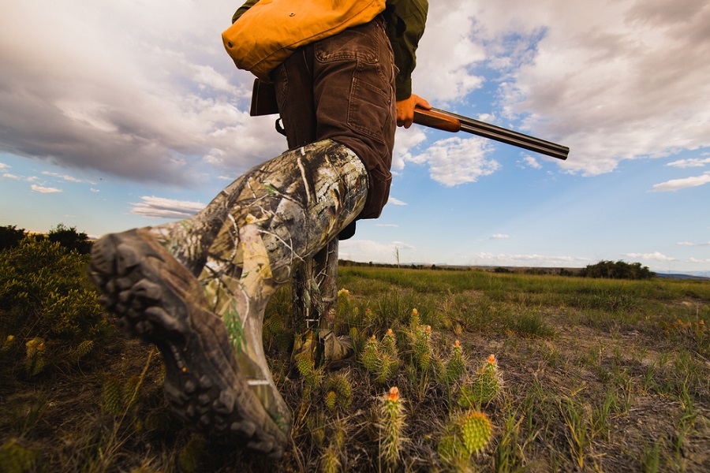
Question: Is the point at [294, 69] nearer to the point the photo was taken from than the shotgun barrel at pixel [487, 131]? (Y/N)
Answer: Y

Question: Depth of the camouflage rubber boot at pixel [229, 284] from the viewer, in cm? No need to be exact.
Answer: 43 cm

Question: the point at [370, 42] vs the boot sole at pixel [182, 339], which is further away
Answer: the point at [370, 42]

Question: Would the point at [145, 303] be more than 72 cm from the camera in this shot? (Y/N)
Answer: N

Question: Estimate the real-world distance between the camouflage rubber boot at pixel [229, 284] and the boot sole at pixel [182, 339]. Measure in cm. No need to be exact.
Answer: 7 cm

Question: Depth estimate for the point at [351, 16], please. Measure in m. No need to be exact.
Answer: 0.63 m

